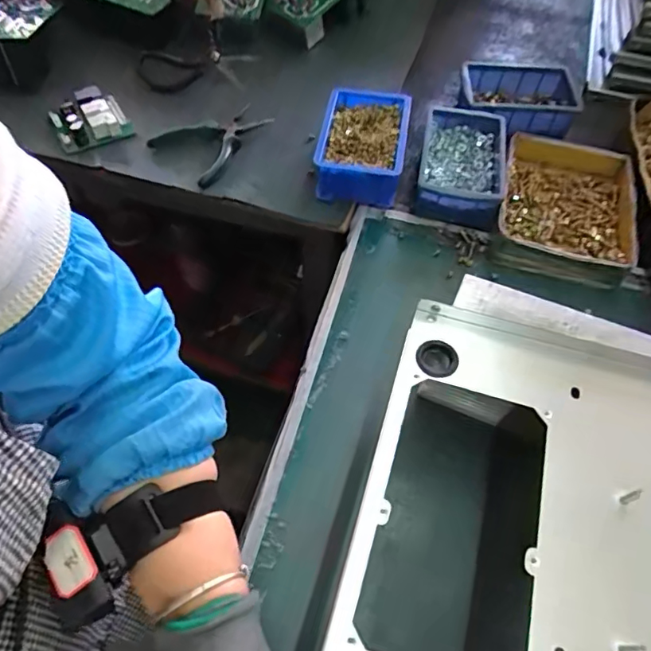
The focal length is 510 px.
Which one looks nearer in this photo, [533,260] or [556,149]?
[533,260]

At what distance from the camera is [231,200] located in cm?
60.7

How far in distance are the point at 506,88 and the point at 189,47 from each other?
44.8cm

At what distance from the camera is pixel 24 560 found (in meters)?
0.23

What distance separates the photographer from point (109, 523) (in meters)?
0.31

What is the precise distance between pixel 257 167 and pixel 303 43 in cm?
26.4

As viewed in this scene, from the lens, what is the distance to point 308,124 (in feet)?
2.17

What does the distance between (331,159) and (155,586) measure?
18.75 inches

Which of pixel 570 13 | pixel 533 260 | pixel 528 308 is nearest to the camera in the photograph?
pixel 528 308

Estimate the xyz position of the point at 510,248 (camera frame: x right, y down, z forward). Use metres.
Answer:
(0.197, -0.082, 0.546)

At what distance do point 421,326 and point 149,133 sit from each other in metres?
0.51

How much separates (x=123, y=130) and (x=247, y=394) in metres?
0.54

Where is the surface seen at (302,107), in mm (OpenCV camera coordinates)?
(-30, -289, 682)

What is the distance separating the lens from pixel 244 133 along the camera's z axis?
0.65m

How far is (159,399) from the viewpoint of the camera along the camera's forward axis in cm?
31.6

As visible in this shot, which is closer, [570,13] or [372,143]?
[372,143]

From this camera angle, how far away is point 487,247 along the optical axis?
1.882 ft

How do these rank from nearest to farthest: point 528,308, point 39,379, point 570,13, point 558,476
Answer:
point 39,379 → point 558,476 → point 528,308 → point 570,13

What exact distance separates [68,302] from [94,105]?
49.4 cm

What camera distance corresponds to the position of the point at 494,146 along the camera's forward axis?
2.086 ft

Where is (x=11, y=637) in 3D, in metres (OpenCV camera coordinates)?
(-0.178, 0.177, 0.287)

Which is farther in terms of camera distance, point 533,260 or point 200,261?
point 200,261

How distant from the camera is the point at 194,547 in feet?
0.99
